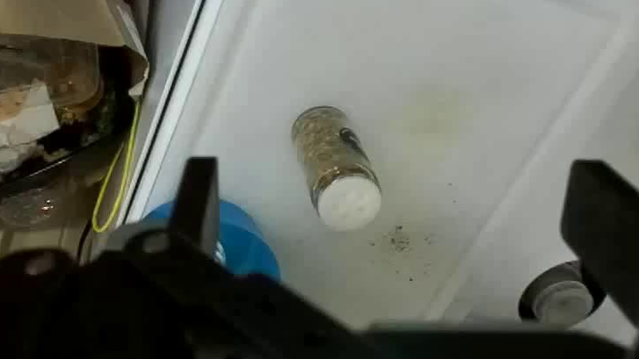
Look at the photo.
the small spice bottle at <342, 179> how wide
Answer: 40 mm
